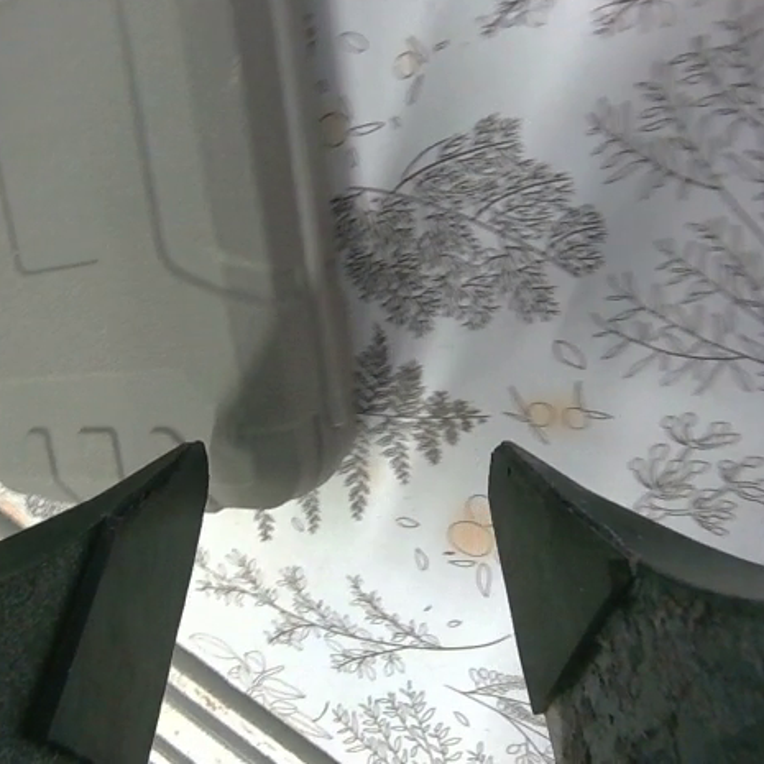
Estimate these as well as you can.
Centering the tool tip on the grey case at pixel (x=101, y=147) calls for a sideways translation of 5.8 cm left.
Moving straight along its axis, the tool tip reaches the level of the grey case after 5.7 cm.
